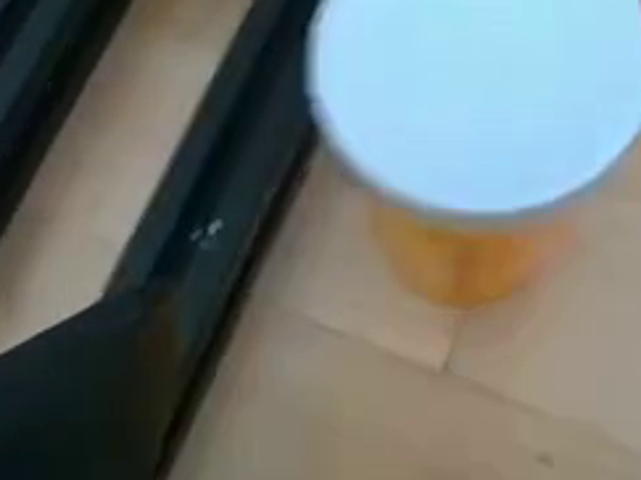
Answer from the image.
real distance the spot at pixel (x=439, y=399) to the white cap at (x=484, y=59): 76 millimetres
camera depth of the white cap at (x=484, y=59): 112 millimetres
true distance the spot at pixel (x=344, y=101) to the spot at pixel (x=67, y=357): 49 millimetres
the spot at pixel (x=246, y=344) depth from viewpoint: 173 millimetres
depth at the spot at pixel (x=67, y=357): 84 millimetres
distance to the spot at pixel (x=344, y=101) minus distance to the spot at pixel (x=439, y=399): -52 millimetres
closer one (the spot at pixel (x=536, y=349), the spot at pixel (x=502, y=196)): the spot at pixel (x=502, y=196)
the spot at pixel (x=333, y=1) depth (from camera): 116 millimetres
